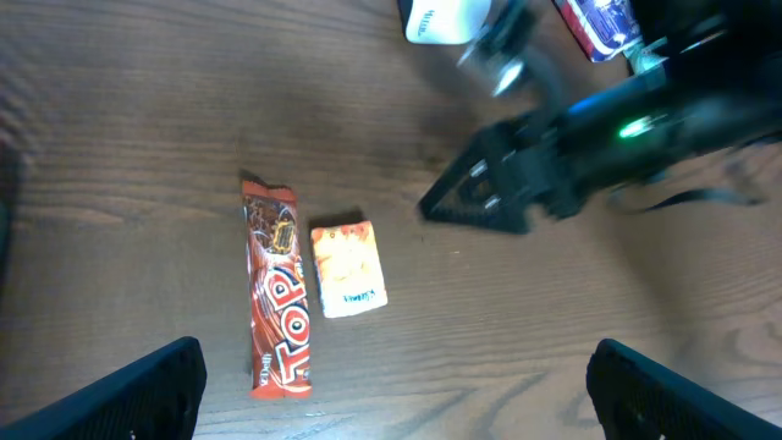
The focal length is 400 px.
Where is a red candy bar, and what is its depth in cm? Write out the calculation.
Pixel: (277, 293)
Edge pixels: (273, 188), (281, 397)
Span in pixels = sqrt((281 - 273)**2 + (397 - 188)**2) = 209 px
True span ~ 17.3 cm
Depth = focal length * true span / span in pixels = 400 * 17.3 / 209 = 33.1 cm
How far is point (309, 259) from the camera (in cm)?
35.7
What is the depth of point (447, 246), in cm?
39.6
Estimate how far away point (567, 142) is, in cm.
23.0
